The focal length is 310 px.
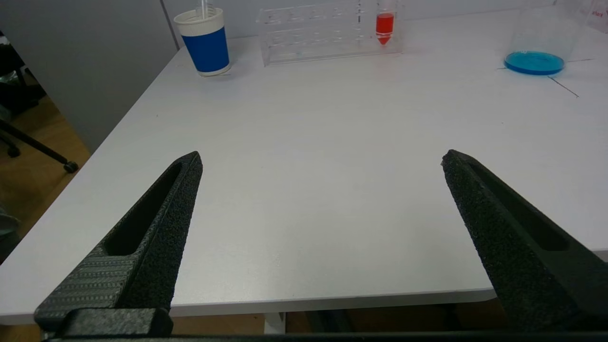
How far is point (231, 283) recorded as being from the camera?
23.0 centimetres

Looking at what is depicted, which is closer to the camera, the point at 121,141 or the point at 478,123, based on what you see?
the point at 478,123

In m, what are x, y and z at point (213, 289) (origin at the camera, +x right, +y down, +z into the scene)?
(-0.065, 0.091, 0.229)

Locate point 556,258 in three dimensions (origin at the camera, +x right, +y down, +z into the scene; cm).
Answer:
(5.9, 2.1, 7.0)

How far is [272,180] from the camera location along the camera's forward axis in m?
0.311

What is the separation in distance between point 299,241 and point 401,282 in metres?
0.084

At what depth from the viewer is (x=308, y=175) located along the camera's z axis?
31.1 centimetres

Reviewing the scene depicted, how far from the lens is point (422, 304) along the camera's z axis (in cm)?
21.6

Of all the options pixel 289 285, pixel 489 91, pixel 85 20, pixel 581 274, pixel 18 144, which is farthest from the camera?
pixel 18 144

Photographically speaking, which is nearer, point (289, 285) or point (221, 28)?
point (289, 285)

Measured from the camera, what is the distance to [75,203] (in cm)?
31.8

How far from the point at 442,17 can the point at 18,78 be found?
112.22 inches

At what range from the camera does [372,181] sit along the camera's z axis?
29.5 cm

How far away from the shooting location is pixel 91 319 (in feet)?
0.194

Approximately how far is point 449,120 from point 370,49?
23.7cm

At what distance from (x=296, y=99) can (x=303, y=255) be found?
251mm

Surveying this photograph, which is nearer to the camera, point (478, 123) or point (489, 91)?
point (478, 123)

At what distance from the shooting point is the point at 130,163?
0.361 m

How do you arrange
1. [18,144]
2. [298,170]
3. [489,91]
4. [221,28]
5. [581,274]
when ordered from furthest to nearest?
[18,144]
[221,28]
[489,91]
[298,170]
[581,274]

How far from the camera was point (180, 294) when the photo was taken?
0.749ft

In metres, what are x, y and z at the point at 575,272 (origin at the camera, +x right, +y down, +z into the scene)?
(0.060, 0.023, 0.066)

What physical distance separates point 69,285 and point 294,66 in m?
0.496

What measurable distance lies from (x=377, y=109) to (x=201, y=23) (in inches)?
11.76
